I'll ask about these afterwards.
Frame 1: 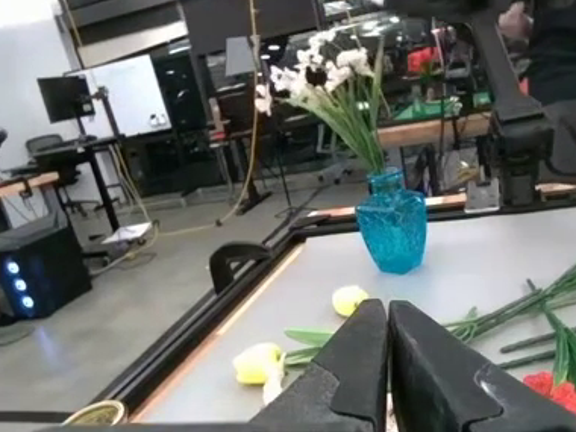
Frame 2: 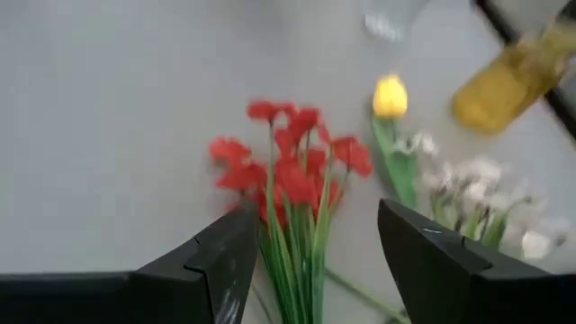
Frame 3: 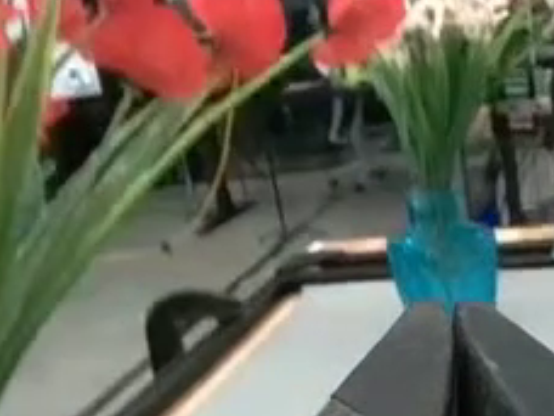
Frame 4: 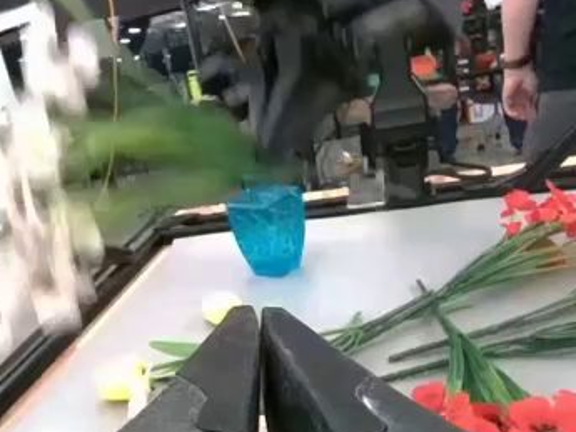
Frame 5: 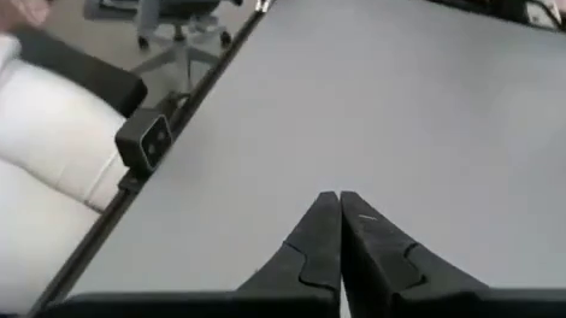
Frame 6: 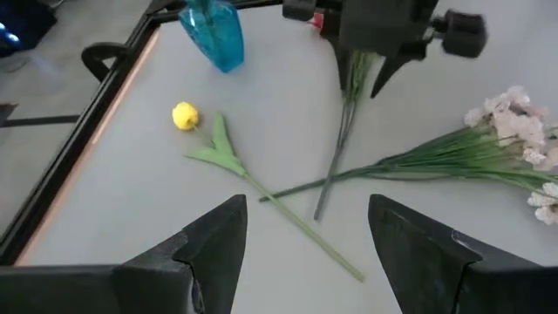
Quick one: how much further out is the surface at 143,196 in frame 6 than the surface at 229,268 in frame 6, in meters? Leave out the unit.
0.27

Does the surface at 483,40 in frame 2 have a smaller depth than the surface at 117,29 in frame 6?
Yes.

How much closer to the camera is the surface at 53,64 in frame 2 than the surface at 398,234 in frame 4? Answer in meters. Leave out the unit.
0.42

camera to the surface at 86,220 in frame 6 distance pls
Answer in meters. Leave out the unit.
0.35

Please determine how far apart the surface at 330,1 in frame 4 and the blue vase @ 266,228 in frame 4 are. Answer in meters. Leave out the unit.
0.33

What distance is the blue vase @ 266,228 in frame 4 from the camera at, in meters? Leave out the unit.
0.61

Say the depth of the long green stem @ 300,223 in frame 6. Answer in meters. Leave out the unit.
0.29

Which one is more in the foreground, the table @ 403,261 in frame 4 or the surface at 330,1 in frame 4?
surface at 330,1 in frame 4

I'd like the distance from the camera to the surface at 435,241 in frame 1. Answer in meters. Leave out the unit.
0.67

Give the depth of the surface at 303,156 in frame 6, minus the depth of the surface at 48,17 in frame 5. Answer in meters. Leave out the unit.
-1.61

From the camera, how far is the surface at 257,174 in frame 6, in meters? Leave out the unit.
0.34

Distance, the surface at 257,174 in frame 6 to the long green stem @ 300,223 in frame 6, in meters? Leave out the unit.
0.08

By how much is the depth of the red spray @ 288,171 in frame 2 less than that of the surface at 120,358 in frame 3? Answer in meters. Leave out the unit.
2.96

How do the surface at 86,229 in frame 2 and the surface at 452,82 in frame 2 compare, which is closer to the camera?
surface at 86,229 in frame 2

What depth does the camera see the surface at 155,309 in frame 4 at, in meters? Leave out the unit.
0.59

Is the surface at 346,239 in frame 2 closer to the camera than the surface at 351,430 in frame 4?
No.

